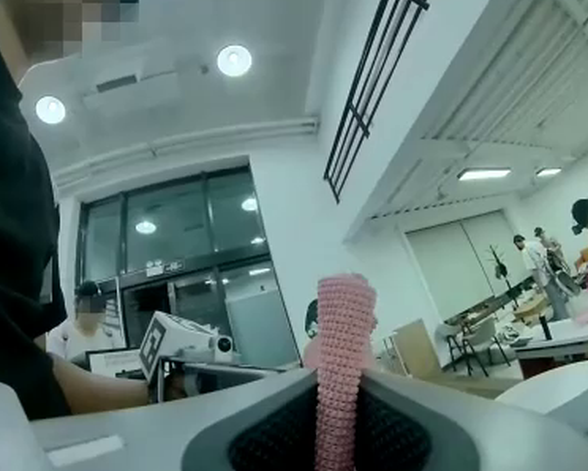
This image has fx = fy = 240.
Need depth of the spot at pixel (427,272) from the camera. 413.6 centimetres
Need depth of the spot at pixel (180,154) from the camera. 452.5 centimetres
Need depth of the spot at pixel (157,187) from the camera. 474.4 centimetres
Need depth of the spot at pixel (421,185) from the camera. 352.6 centimetres
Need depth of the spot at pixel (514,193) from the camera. 497.1 centimetres
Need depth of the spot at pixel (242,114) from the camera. 456.0 centimetres
